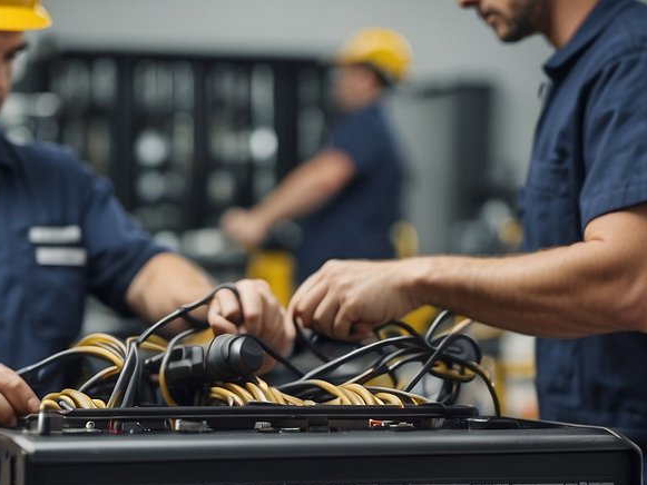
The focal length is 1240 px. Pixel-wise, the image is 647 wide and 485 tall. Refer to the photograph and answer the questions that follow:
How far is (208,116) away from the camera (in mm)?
7859

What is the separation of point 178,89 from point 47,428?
7076mm

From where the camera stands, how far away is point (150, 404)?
3.82 ft

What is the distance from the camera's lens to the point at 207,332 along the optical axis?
1.42m

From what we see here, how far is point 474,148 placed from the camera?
8.29 metres

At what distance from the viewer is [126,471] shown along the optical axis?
2.69 ft

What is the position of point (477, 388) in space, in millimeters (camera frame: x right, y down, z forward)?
(556, 532, 4540)

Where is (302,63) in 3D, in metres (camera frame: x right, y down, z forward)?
(-0.14, -1.16, 8.01)

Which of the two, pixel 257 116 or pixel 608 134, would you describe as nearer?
pixel 608 134

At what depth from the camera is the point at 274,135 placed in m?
7.97

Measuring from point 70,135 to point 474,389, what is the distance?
3953 mm

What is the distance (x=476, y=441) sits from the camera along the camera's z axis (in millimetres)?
906

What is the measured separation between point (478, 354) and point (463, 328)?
0.06 metres

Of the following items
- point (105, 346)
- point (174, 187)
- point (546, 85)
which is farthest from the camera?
point (174, 187)

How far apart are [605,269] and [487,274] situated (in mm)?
116

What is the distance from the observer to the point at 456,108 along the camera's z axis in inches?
330

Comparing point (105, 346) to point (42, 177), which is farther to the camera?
point (42, 177)

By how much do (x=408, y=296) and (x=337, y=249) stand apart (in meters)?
3.56

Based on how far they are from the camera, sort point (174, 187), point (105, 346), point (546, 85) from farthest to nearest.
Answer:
point (174, 187) → point (546, 85) → point (105, 346)

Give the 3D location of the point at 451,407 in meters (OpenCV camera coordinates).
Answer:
(0.10, 0.14, 1.02)

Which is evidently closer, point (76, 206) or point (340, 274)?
point (340, 274)

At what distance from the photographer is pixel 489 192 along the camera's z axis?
808 centimetres

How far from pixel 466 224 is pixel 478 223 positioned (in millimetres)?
298
